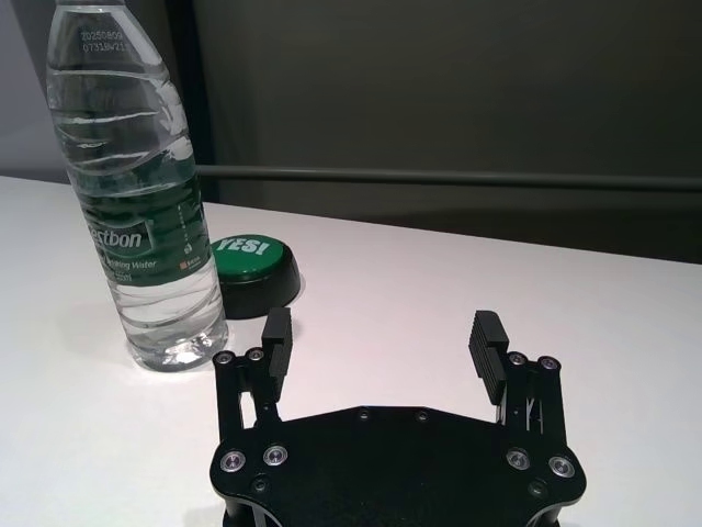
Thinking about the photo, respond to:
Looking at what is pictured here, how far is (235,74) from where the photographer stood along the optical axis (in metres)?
0.864

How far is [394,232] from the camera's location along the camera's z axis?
45.2 centimetres

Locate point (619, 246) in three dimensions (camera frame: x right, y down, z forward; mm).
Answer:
(576, -47, 929)

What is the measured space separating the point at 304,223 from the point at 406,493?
0.395 meters

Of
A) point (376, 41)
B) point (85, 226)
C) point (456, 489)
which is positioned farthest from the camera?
point (376, 41)

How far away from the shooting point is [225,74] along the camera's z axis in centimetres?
86.8

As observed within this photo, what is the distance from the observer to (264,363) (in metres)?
0.147

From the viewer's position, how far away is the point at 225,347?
29.5cm

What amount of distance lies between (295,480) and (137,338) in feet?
0.657

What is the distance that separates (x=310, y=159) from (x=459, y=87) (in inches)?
13.17

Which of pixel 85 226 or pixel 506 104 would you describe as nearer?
pixel 85 226

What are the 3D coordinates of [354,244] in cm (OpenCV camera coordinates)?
(0.1, -2.4, 42.8)

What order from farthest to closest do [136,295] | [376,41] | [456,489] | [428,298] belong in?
[376,41], [428,298], [136,295], [456,489]

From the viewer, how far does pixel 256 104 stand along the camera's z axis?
89.1cm

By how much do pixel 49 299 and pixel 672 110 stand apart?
38.79 inches

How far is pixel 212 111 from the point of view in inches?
36.05

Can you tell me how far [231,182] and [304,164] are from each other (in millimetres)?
178

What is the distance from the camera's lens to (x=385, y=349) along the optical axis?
0.296m

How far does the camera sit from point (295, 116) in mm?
891

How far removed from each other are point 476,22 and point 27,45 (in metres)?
0.679

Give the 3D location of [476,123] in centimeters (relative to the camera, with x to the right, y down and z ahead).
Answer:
(24.2, -28.4, 84.7)

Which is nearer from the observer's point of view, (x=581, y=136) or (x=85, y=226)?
(x=85, y=226)

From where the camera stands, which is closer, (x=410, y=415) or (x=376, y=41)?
(x=410, y=415)
